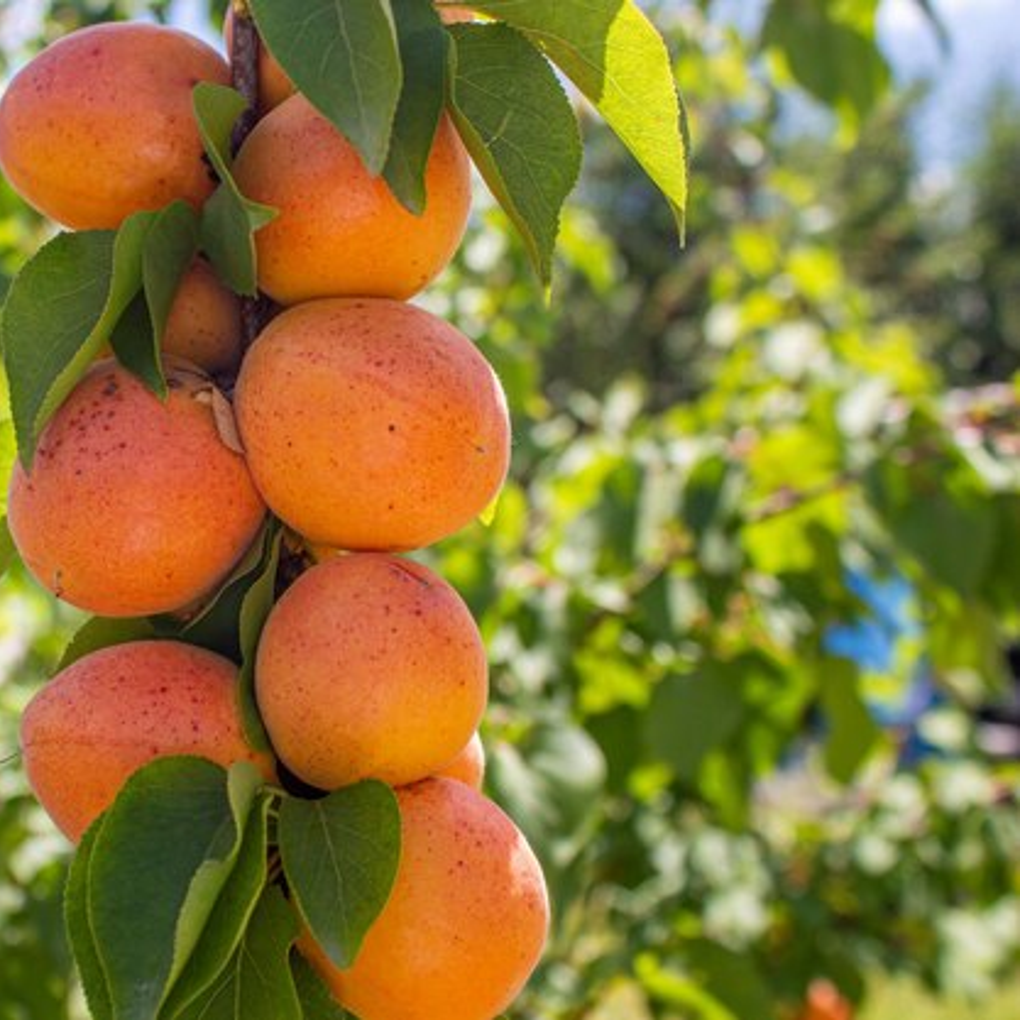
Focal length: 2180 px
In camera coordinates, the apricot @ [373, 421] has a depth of 16 inches.
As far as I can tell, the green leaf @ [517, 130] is 16 inches from the camera.
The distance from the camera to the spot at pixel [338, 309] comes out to 16 inches.
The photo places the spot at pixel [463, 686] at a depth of 16 inches.
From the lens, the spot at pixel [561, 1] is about 16 inches away.
